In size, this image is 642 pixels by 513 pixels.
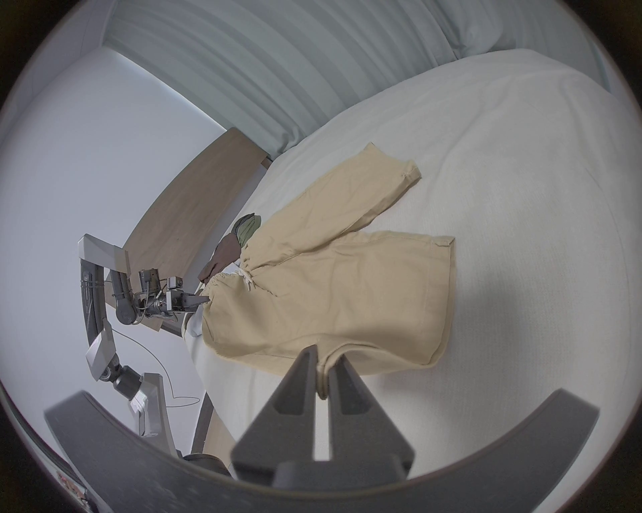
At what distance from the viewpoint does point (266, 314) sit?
0.889 feet

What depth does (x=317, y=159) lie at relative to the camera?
58.9cm

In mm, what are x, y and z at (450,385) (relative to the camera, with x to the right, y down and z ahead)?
(101, 99, 95)

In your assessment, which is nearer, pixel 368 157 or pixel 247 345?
pixel 247 345

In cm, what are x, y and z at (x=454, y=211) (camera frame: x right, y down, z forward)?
(14.9, -5.1, 15.8)

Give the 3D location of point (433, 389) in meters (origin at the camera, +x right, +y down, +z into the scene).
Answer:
(0.090, 0.105, 0.101)

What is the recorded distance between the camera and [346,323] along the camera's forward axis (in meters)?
0.173

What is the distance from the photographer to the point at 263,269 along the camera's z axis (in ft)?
1.176

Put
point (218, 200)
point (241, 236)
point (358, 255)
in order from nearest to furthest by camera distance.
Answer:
point (358, 255)
point (241, 236)
point (218, 200)

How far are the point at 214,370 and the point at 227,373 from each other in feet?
0.243

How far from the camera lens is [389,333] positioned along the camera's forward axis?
0.140 metres

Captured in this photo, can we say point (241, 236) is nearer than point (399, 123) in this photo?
No

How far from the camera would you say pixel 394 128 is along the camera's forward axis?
0.358 m

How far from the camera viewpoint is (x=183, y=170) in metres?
0.878

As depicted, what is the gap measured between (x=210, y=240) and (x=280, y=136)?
91.7 cm

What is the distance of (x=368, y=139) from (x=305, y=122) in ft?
3.038

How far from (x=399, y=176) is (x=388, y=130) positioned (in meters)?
0.274

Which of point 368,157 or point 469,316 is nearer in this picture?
point 469,316

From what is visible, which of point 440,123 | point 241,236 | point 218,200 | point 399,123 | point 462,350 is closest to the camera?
point 462,350

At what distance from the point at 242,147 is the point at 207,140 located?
0.290 metres

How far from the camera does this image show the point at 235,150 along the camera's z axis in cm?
113.2

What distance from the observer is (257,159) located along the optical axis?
1251mm

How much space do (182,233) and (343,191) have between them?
1008mm
